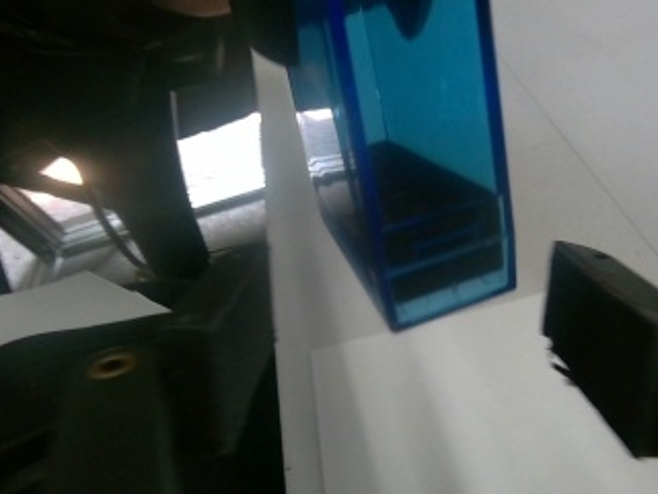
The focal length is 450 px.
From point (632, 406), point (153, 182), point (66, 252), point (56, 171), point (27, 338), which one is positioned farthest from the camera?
point (66, 252)

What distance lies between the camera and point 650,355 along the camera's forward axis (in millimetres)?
64

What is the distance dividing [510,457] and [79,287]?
0.890 feet

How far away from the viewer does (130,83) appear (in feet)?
0.900

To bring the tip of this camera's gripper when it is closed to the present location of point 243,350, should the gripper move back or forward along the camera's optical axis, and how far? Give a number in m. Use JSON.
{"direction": "back", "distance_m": 0.025}

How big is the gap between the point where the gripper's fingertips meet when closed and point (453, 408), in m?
0.107

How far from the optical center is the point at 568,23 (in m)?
0.338

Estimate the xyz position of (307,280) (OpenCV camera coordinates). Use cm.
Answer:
(-1.2, 1.9, 25.4)

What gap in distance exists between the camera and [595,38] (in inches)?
12.59

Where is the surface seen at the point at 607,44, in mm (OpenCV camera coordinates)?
(206, -151, 312)

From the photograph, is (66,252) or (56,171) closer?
(56,171)

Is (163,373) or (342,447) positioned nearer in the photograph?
(163,373)

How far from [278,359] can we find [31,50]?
21.7 centimetres

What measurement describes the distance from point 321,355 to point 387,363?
3.4 centimetres

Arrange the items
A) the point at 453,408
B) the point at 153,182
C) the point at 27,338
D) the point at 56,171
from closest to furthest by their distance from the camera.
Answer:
the point at 453,408
the point at 27,338
the point at 153,182
the point at 56,171

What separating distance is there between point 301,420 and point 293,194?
5.84 inches

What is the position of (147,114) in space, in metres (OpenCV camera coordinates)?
(-0.136, -0.100, 0.347)

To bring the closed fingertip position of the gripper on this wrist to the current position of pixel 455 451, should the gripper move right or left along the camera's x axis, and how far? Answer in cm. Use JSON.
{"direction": "right", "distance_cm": 3.3}

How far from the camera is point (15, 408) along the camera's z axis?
206mm

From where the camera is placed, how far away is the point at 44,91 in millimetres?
281

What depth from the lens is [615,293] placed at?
0.237 ft

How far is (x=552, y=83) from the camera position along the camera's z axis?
302 millimetres

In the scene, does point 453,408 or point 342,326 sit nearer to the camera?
point 453,408

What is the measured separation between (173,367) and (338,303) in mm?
169

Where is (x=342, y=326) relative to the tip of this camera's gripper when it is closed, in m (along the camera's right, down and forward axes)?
(-0.012, 0.033, 0.120)

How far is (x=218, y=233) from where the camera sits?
1.241 metres

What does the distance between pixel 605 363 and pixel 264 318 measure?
68mm
